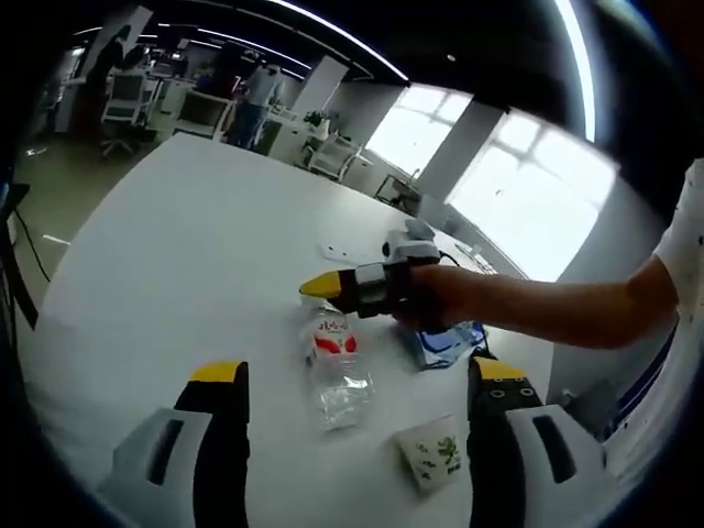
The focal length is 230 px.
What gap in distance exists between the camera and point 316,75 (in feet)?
13.817

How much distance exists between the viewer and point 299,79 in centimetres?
474.6

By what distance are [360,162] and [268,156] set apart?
1.334 m

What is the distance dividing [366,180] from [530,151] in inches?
97.97

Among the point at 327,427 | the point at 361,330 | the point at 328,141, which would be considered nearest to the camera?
the point at 327,427

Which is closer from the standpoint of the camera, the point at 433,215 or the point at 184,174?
the point at 184,174

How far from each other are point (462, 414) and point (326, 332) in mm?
273

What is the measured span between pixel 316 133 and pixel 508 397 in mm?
3433

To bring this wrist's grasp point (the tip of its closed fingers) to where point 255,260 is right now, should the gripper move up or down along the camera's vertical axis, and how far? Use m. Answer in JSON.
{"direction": "up", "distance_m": 0.052}

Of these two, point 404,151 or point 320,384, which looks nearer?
point 320,384

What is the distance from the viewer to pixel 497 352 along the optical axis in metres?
0.536

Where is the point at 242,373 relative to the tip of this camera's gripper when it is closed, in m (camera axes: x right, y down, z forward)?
(-0.052, 0.003, -0.034)

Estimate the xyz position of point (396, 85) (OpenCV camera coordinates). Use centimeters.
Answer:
(83.2, -384.0, 393.8)

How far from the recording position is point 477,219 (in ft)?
8.382

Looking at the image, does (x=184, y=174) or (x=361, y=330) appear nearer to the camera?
(x=361, y=330)

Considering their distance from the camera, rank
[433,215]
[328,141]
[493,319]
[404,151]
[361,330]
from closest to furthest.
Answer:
[493,319], [361,330], [433,215], [328,141], [404,151]

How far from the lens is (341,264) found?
0.464m

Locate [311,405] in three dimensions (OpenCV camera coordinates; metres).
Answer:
(-0.048, 0.148, 0.202)

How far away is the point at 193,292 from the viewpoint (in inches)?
8.72

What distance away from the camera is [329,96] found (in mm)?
4761

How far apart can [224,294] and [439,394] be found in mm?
341

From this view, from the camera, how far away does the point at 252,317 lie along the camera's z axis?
9.88 inches

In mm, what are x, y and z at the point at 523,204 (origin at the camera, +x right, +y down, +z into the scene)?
(1885, -655, 2105)

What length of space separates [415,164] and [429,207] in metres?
2.146

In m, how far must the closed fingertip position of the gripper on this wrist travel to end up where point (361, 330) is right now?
0.223

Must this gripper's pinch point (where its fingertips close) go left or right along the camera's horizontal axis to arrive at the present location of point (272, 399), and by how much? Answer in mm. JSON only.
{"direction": "left", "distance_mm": 81}

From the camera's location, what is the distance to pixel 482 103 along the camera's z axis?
2.463m
